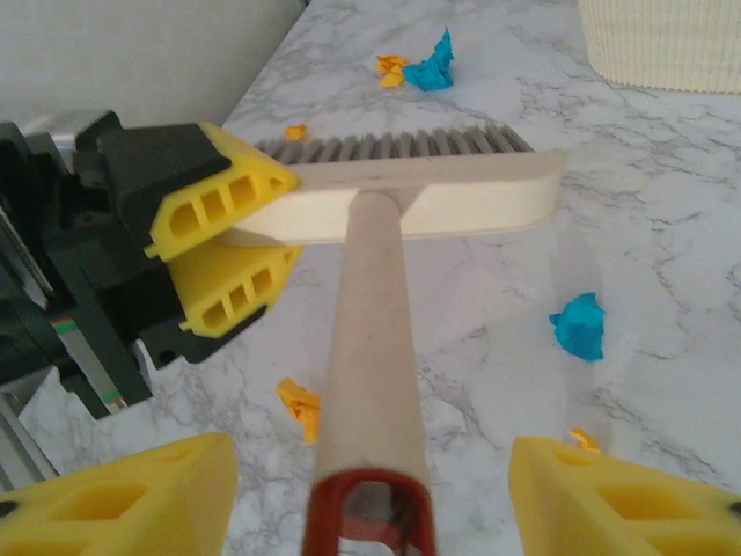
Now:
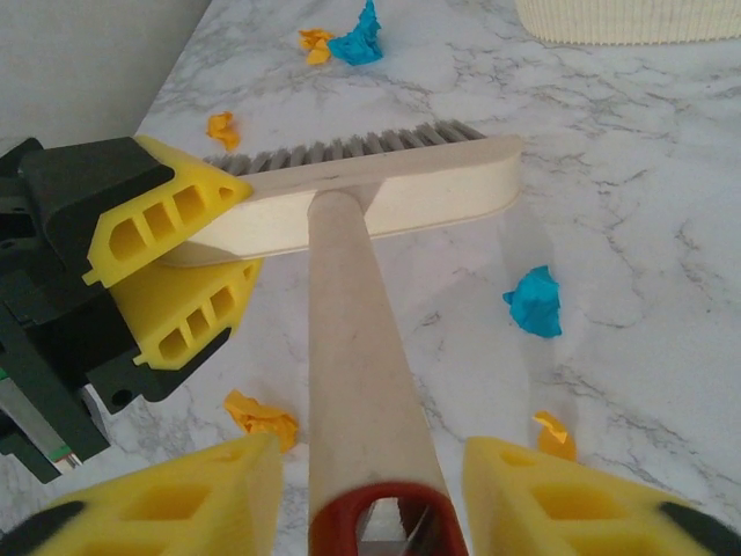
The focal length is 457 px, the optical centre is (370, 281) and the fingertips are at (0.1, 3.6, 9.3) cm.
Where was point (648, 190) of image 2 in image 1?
[702, 231]
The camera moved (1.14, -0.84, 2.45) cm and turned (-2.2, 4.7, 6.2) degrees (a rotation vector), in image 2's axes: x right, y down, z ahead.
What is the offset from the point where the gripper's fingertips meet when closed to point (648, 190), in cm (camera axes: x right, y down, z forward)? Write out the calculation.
Match in image 1: (702, 231)
Lens distortion: small
Corrected for the turn = (702, 231) rotated by (2.2, -4.7, -6.2) degrees = (642, 184)
Disparity in x = 642 - 648 = -6 px, too small to triangulate
Estimated depth ~ 27.1 cm
Right of the camera ~ 16.7 cm
Down from the camera ~ -5.5 cm
Offset = (right, down, depth) - fingertips = (16.7, -5.5, 27.1) - (0.1, 3.6, 9.3) = (16.6, -9.1, 17.8) cm
Between the fingers? no
